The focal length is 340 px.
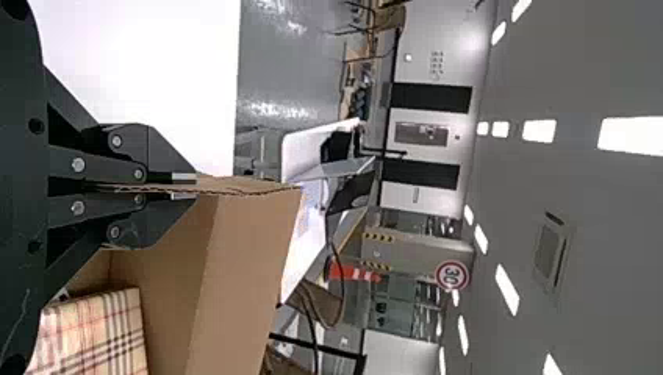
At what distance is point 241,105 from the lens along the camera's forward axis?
2325 mm

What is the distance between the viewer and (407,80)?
9.967 m

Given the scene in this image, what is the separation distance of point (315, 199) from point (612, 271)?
2.694 metres

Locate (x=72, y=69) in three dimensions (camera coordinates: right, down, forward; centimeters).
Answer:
(-24.0, -10.8, 31.0)

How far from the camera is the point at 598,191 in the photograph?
3013mm

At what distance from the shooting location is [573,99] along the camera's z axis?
377.3 cm

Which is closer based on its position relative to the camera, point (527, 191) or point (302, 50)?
point (302, 50)

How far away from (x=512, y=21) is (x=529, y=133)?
339.0cm

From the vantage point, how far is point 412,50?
32.092 ft

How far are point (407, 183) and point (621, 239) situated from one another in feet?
25.897

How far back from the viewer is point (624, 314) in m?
2.462

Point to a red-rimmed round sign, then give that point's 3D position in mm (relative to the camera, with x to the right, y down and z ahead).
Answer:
(452,275), at (1789, 1340, 5012)

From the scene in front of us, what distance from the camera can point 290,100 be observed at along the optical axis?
303.5cm

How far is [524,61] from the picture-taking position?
227.53 inches

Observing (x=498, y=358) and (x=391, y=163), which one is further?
(x=391, y=163)

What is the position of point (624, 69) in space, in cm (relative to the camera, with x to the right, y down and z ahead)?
(251.2, -100.1, 288.2)

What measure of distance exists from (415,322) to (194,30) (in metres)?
12.469

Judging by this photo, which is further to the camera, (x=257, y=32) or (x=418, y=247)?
(x=418, y=247)
